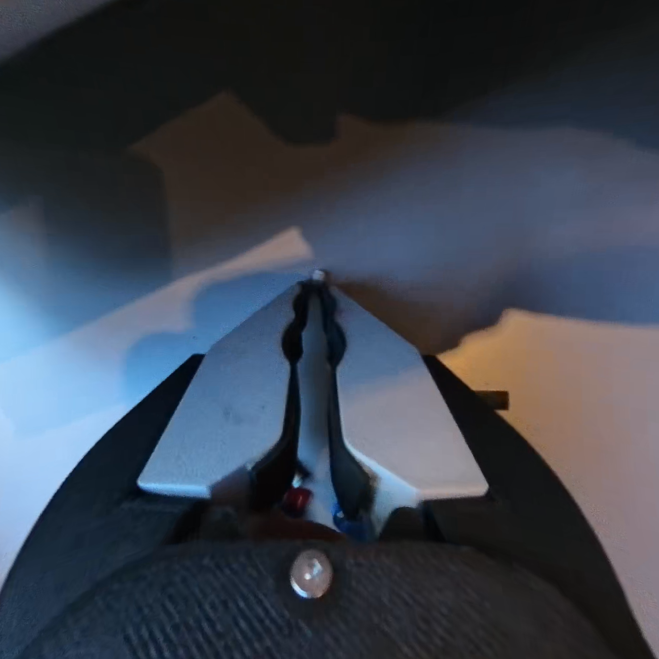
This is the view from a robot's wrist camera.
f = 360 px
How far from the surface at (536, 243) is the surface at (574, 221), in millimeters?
19 mm.
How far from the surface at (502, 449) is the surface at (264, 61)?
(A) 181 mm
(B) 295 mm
(A)
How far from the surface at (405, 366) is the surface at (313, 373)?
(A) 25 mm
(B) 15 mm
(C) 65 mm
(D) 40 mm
(C)
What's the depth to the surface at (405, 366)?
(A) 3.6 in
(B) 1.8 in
(A)
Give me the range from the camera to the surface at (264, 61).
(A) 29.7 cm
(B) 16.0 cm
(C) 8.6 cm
(B)
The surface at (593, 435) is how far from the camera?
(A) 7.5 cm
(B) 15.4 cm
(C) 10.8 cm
(B)
